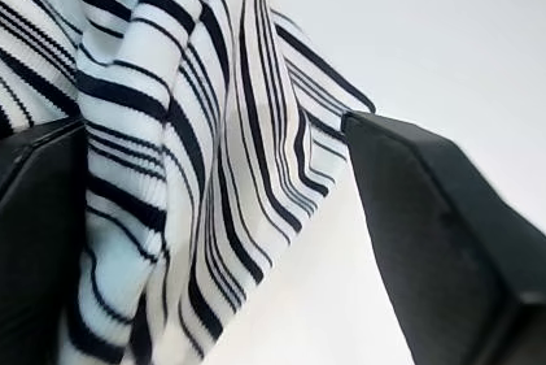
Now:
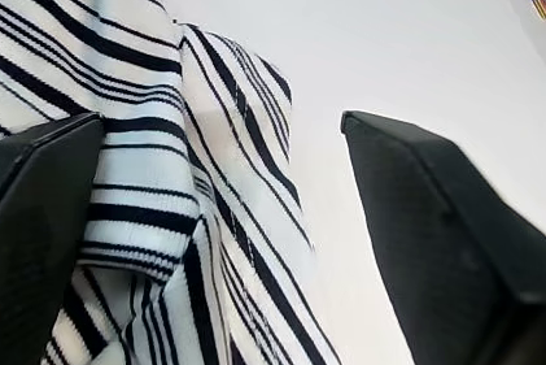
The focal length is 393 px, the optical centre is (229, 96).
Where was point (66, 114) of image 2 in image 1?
on the gripper
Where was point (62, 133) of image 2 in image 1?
on the gripper
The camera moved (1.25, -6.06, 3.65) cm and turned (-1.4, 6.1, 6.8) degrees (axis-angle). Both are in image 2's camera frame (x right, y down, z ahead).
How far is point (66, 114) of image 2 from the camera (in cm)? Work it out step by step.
In image 1: it moves with the camera, so can't triangulate
Depth by eye: about 9.4 cm
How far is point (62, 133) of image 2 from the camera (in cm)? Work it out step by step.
In image 1: it moves with the camera, so can't triangulate
Depth by eye: about 8.0 cm
